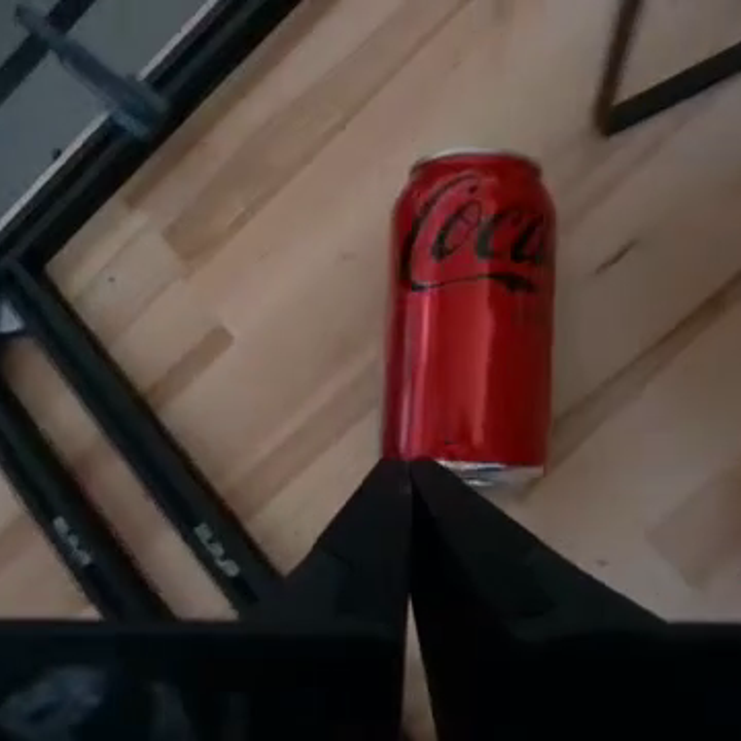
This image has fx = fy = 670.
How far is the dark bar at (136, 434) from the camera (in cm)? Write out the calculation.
True size ≈ 2.3 cm
Opposite edges: (116, 450), (157, 419)
Apparent size = √((157 - 116)² + (450 - 419)²) = 51 px
Depth = focal length · true size / apparent size = 670 · 2.3 / 51 = 30.2 cm
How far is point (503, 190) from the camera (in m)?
0.231
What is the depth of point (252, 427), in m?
0.319
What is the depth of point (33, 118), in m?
1.450
